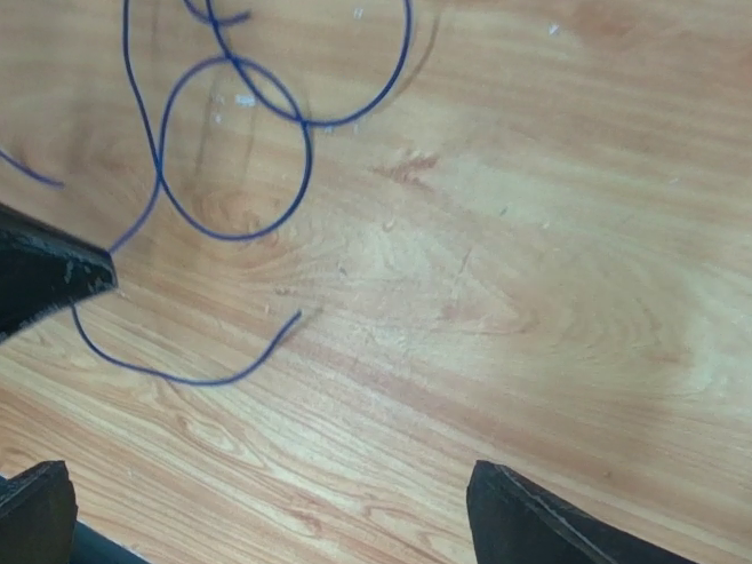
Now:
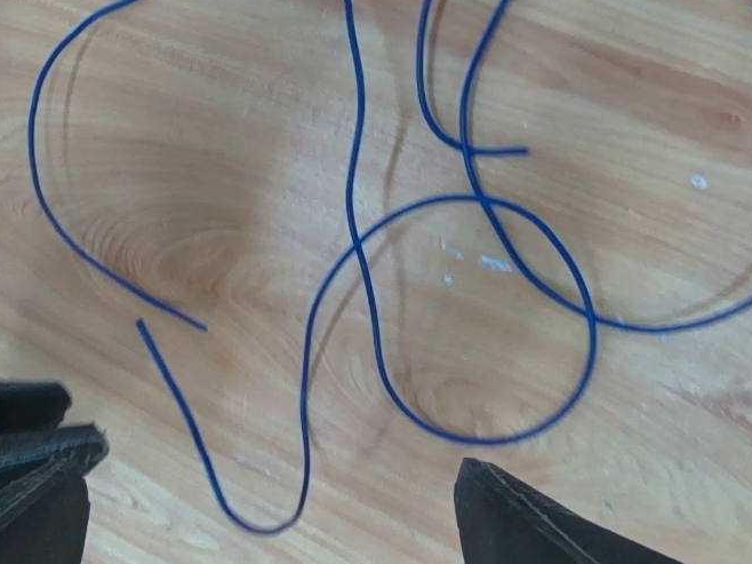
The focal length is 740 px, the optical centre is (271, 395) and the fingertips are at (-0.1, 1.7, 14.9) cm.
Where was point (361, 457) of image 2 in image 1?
[180, 267]
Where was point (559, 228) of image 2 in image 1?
[278, 65]
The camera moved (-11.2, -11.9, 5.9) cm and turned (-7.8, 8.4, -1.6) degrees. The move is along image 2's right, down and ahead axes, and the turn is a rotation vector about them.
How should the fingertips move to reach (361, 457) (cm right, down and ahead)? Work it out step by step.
In image 1: (180, 267)
Lens distortion: small
Without the rotation = (180, 267) rotated by (7.8, -8.4, 1.6) degrees = (67, 150)
Shift in y = 150 − 457 = -307 px
Pixels from centre = 150 − 395 = -245 px
Depth = (focal length × move down − pixels from centre × move ahead) ÷ shift = (740 × (-11.9) − (-245) × 5.9) ÷ (-307) = (-8806 − (-1445.5)) ÷ (-307) = -7360.5 ÷ (-307) = 24.0 cm
Right of the camera = (x − centre x) × depth ÷ focal length = (361 − 271) × 24.0 ÷ 740 = 2.9 cm
Down from the camera = (y − centre y) × depth ÷ focal length = (457 − 395) × 24.0 ÷ 740 = 2.0 cm
From the fingertips = (right, down, depth) − fingertips = (2.9, 2.0, 24.0) − (-0.1, 1.7, 14.9) = (3.0, 0.3, 9.1) cm
Between the fingers? no
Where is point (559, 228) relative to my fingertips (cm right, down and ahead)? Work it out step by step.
In image 1: (278, 65)
Lens distortion: small
Without the rotation = (278, 65) rotated by (7.8, -8.4, 1.6) degrees = (177, -69)
Shift in x = 177 − 559 = -382 px
Pixels from centre = 177 − 271 = -94 px
Depth = (focal length × move right − pixels from centre × move ahead) ÷ shift = (740 × (-11.2) − (-94) × 5.9) ÷ (-382) = (-8288 − (-554.6)) ÷ (-382) = -7733.4 ÷ (-382) = 20.2 cm
Right of the camera = (x − centre x) × depth ÷ focal length = (559 − 271) × 20.2 ÷ 740 = 7.9 cm
Down from the camera = (y − centre y) × depth ÷ focal length = (228 − 395) × 20.2 ÷ 740 = -4.6 cm
From the fingertips = (right, down, depth) − fingertips = (7.9, -4.6, 20.2) − (-0.1, 1.7, 14.9) = (8.0, -6.3, 5.3) cm
Between the fingers? no
